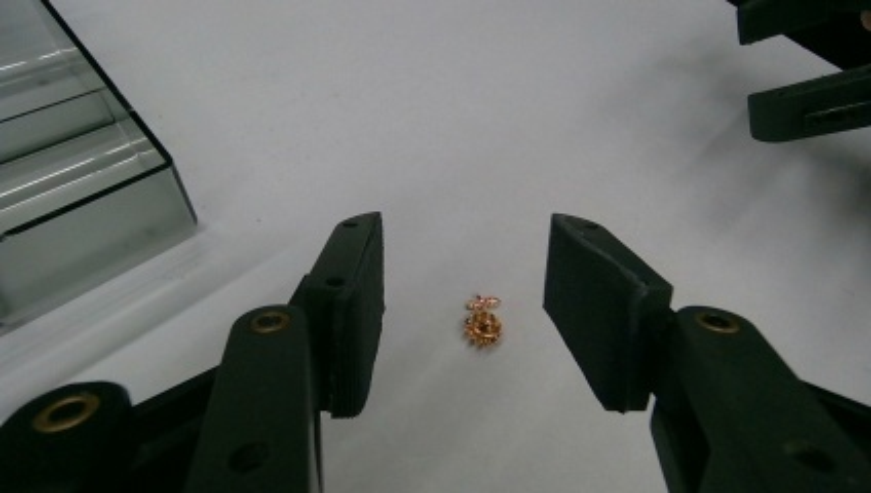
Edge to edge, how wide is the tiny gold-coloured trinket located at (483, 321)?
around 0.013 m
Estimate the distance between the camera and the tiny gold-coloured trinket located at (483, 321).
around 0.167 m
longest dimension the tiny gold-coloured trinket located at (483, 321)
around 0.020 m
